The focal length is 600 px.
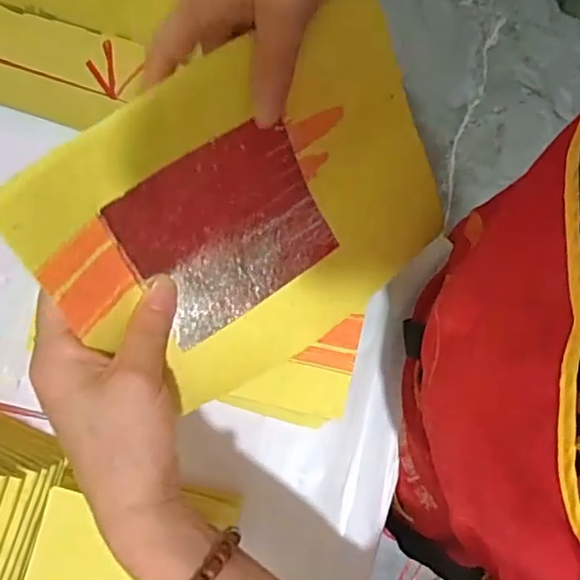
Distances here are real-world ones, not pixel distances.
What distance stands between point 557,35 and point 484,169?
425mm

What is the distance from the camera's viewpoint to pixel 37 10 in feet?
3.533

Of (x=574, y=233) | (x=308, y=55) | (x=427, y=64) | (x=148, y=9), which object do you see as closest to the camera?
(x=574, y=233)

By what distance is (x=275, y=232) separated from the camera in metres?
0.335

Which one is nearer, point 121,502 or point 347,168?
point 121,502

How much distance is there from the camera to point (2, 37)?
107.0 centimetres

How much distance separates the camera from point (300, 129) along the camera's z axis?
32.3cm

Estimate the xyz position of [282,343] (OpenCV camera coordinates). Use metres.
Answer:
(-0.004, 0.030, 0.339)

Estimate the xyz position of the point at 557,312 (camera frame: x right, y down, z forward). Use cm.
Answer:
(10.2, 0.8, 22.3)

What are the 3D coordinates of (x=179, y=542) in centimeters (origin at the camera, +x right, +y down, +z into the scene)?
(-4.8, 11.1, 27.0)

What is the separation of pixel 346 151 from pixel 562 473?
209 millimetres

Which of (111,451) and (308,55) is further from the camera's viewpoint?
(308,55)

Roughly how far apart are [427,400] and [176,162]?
0.184m

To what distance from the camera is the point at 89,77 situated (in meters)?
1.040

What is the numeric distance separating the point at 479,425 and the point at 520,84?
144.4cm

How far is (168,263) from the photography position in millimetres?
312

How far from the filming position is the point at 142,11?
1044 millimetres

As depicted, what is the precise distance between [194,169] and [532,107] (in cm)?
139.8

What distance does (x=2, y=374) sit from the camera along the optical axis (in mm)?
487

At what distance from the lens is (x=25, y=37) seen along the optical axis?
1067 mm

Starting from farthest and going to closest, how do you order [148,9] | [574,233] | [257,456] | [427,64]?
[427,64], [148,9], [257,456], [574,233]

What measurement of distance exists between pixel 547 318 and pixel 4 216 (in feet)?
0.700
